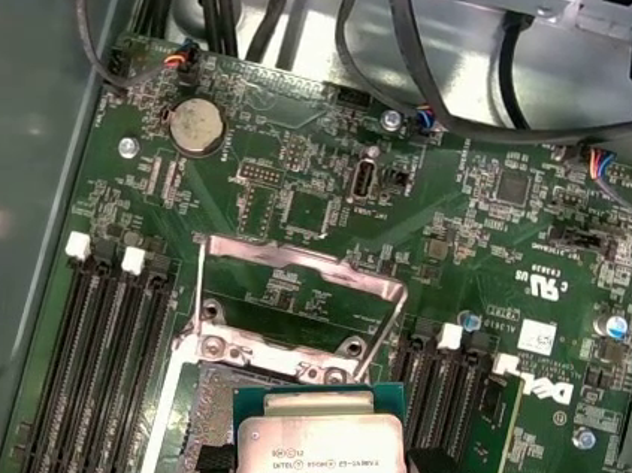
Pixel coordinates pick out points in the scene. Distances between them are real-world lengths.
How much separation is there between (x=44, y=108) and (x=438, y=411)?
174 mm

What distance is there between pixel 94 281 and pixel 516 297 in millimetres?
158

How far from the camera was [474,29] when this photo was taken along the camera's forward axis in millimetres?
246

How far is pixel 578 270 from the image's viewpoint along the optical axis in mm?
230

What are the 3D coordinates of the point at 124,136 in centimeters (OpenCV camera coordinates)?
(-7.3, -3.8, 22.2)

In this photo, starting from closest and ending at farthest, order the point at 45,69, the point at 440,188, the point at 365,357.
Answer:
1. the point at 45,69
2. the point at 365,357
3. the point at 440,188

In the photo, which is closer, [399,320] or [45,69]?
[45,69]

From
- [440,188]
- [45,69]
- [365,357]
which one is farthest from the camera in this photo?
[440,188]

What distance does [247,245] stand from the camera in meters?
0.220

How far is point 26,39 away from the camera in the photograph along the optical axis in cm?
16.5

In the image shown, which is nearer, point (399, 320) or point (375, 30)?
point (399, 320)

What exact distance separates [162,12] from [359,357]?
159mm

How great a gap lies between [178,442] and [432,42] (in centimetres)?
18.7

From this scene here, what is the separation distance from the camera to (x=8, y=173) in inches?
6.87

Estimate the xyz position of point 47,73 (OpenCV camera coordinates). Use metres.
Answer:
(-0.085, -0.052, 0.183)

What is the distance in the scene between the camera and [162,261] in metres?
0.211

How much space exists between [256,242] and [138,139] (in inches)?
2.36

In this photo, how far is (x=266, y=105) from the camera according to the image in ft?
0.741

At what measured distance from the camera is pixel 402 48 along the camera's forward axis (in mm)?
177

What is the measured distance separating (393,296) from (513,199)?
0.195 ft

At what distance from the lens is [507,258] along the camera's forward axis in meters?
0.229

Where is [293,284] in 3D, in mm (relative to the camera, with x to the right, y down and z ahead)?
(-9, 18, 223)
